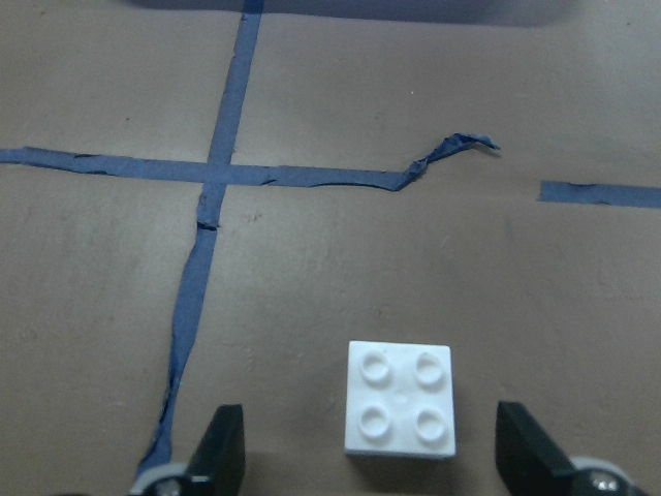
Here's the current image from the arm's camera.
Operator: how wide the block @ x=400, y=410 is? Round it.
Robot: about 3 centimetres
